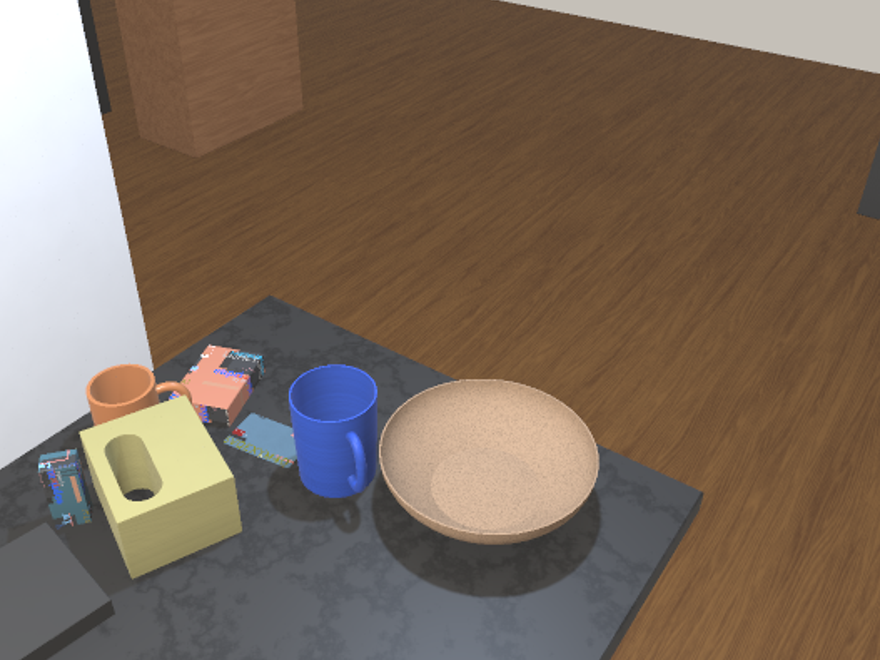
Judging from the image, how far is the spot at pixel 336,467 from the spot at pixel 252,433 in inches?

5.8 inches

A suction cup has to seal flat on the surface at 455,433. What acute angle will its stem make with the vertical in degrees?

32 deg

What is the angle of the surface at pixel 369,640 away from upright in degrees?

90 deg

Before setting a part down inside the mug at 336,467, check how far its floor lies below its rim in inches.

4.0 inches

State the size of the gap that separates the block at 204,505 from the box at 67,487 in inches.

0.3 inches

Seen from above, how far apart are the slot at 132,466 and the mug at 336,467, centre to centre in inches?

7.8 inches

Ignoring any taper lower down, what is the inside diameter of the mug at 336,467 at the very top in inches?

3.3 inches

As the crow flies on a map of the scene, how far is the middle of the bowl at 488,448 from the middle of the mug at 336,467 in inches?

6.2 inches

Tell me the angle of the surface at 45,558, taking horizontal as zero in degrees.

0 deg

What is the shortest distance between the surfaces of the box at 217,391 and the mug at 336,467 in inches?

3.9 inches

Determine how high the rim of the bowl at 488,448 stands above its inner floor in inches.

2.1 inches

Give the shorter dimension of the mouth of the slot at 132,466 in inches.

1.4 inches

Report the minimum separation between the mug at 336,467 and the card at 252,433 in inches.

0.3 inches

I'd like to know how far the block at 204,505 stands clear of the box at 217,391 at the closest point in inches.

1.5 inches

